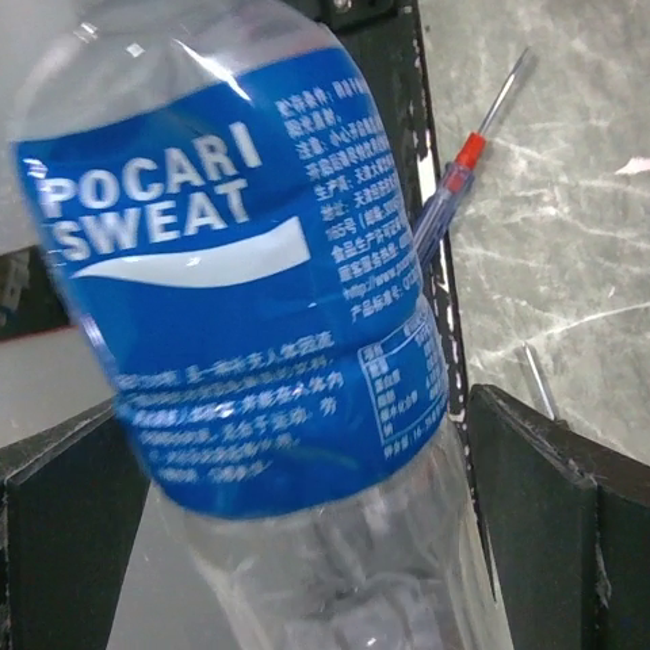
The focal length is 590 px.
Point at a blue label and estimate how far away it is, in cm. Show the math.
Position in the image: (218, 206)
Endpoints: (185, 98), (312, 505)
Size in the image = sqrt((312 - 185)^2 + (505 - 98)^2) = 426 px
Actual size: about 6.5 cm
Depth = focal length * actual size / size in the image = 590 * 6.5 / 426 = 9.0 cm
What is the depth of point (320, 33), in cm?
8.8
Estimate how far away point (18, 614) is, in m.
0.085
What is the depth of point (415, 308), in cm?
9.9
